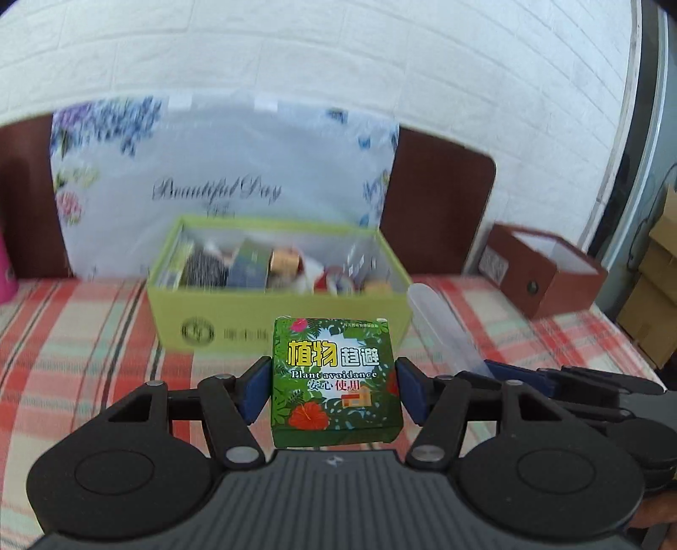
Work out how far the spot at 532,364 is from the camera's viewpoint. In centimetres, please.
approximately 39.5 cm

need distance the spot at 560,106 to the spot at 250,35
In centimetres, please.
approximately 60.4 cm

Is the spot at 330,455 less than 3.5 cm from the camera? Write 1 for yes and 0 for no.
0

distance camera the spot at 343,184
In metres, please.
approximately 0.419 m

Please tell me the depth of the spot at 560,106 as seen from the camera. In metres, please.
approximately 0.450 m

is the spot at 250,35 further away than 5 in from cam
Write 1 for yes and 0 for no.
1

